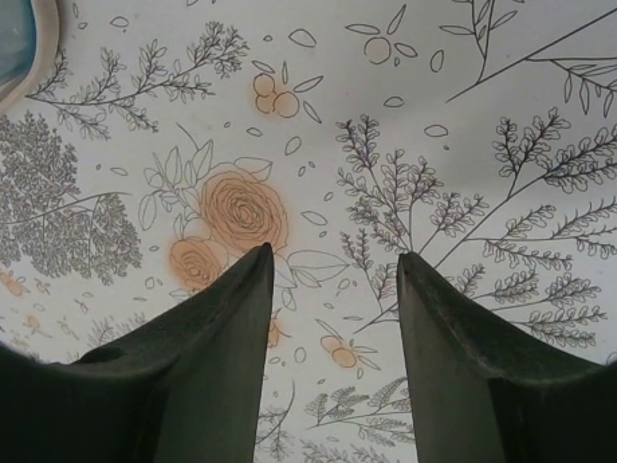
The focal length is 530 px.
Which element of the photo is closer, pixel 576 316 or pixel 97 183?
pixel 576 316

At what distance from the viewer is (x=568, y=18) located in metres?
0.124

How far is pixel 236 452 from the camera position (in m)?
0.101

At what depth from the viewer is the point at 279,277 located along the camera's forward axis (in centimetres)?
21.3

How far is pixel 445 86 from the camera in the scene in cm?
14.6

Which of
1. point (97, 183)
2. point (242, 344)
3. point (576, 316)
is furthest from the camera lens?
point (97, 183)

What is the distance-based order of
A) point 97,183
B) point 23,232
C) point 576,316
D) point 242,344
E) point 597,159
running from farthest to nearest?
point 23,232
point 97,183
point 576,316
point 597,159
point 242,344

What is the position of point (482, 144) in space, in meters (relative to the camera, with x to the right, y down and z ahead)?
(0.051, -0.025, 0.150)

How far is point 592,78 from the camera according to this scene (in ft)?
0.420

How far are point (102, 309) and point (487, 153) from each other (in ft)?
0.701

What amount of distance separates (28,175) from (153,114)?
90mm

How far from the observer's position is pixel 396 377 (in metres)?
0.214

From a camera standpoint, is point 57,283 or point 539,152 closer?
point 539,152

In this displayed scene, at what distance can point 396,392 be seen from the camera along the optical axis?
0.218 metres

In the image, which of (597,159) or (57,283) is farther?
(57,283)

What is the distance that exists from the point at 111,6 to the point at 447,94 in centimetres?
12.0

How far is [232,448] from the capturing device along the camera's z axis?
98 millimetres

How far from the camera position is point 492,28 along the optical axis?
0.132m

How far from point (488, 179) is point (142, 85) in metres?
0.127

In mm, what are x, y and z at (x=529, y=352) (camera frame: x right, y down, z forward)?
(33, 18, 77)

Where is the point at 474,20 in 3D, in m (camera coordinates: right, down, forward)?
(0.044, -0.056, 0.133)

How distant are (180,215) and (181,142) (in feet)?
0.110

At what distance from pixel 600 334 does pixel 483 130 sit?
77 millimetres
